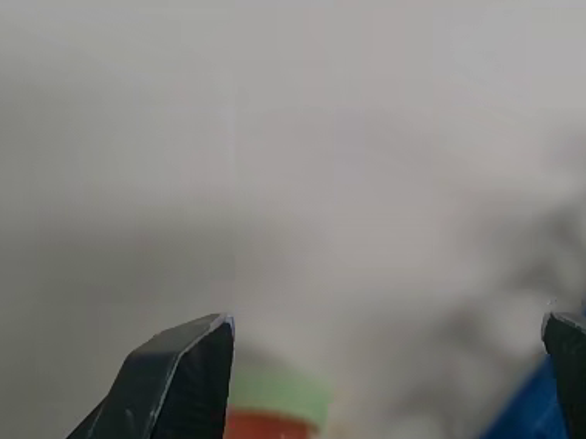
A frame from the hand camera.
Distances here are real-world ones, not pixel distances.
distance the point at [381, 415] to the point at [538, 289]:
93 millimetres.
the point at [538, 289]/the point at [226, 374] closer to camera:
The point at [226, 374].
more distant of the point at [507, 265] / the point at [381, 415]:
The point at [507, 265].
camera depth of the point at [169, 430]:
69 millimetres.
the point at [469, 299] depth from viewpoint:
229 millimetres.
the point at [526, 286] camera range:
241 millimetres.
